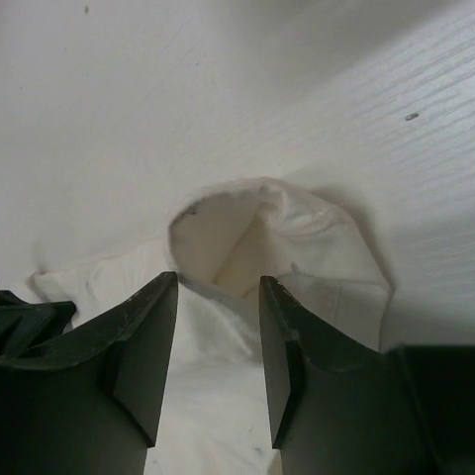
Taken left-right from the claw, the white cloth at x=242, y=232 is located 11 mm to the right.
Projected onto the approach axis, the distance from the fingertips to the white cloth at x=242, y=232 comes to 32 mm.
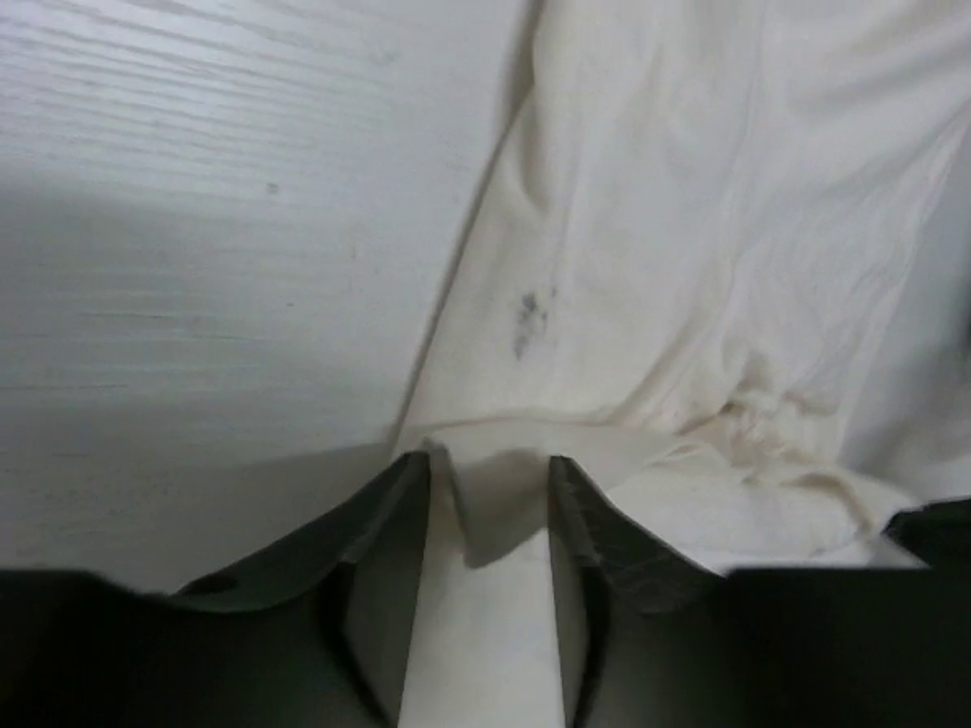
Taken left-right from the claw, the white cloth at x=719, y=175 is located 66 mm to the right.
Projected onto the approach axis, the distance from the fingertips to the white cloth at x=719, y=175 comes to 88 mm.
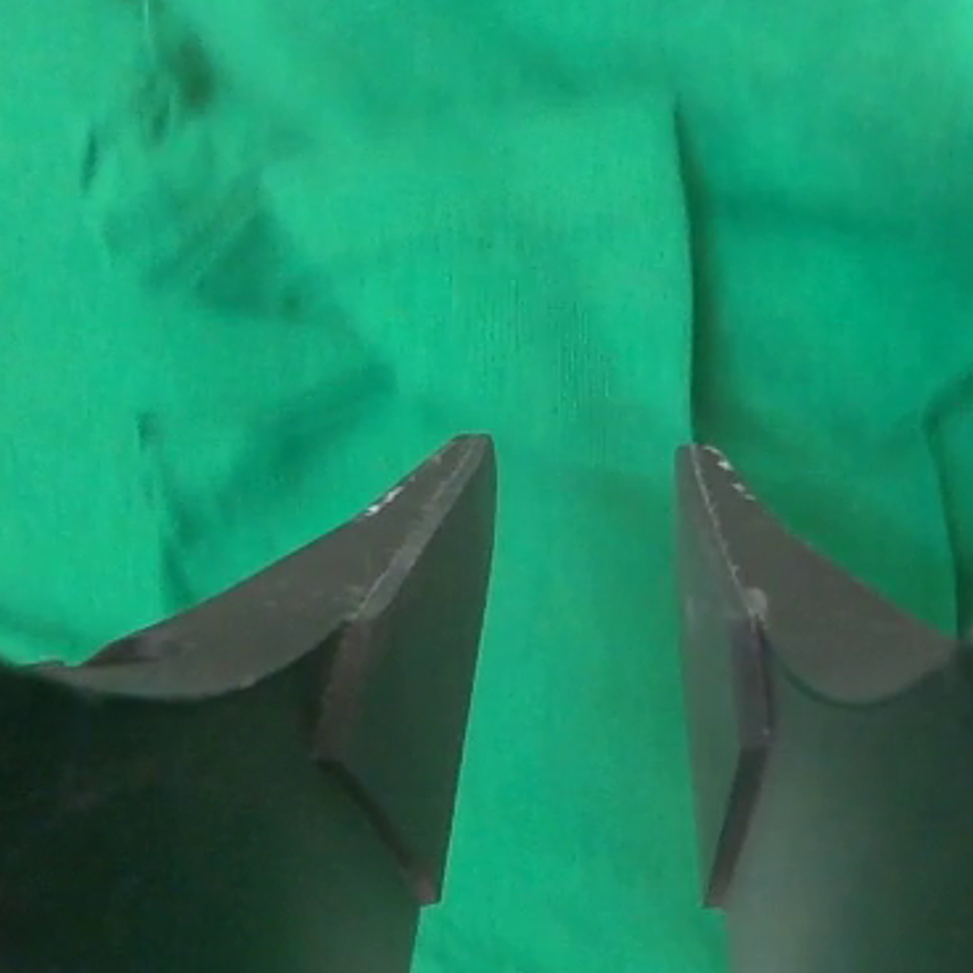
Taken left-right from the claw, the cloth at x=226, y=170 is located 81 mm to the left.
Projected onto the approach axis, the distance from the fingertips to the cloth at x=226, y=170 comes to 92 mm.
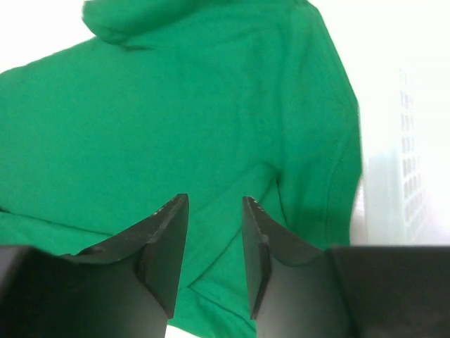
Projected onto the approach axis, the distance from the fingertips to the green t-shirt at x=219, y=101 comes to 140 mm.
